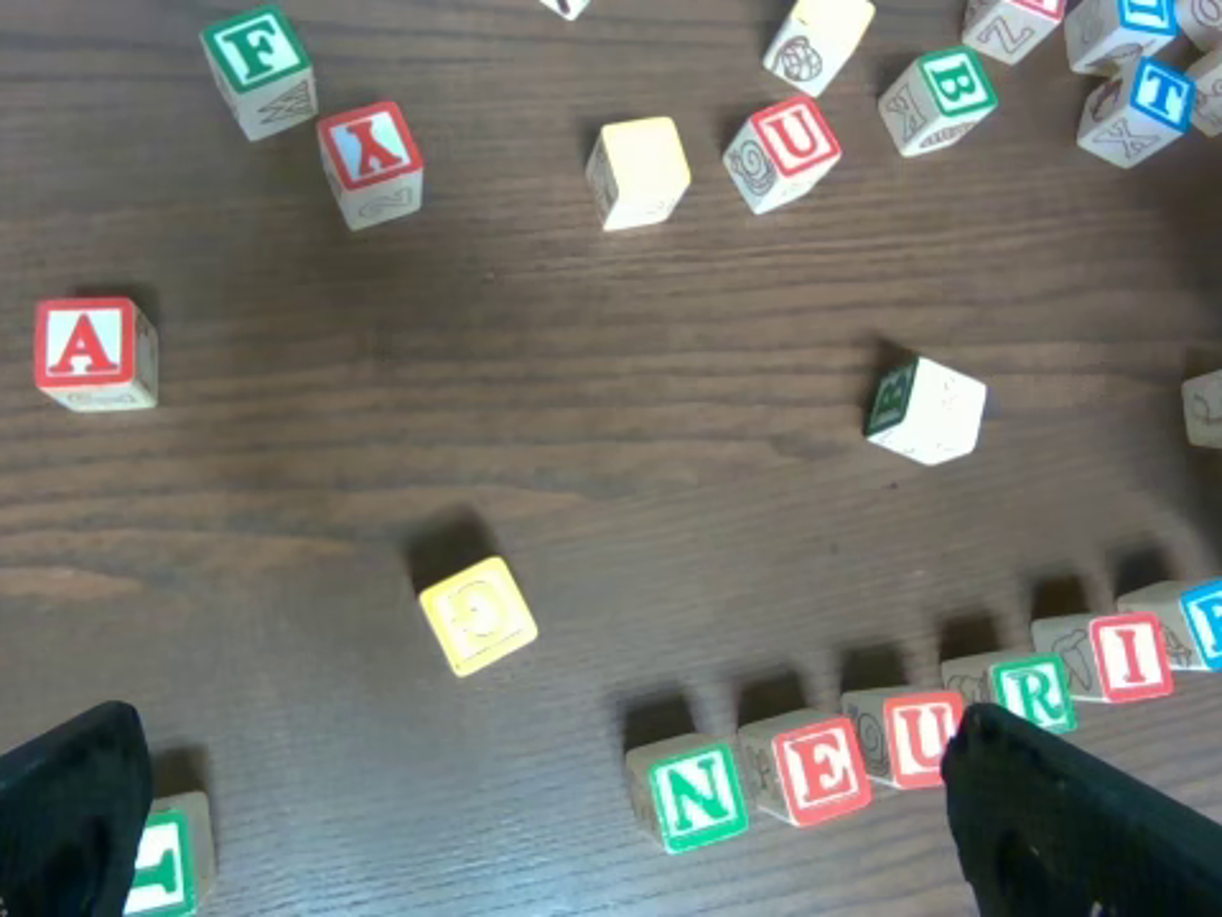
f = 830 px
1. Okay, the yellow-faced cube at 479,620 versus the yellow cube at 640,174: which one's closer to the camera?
the yellow-faced cube
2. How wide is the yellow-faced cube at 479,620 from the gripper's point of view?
3.0 cm
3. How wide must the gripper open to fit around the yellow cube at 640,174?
4.0 cm
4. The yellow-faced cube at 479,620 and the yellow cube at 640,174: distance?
17.5 cm
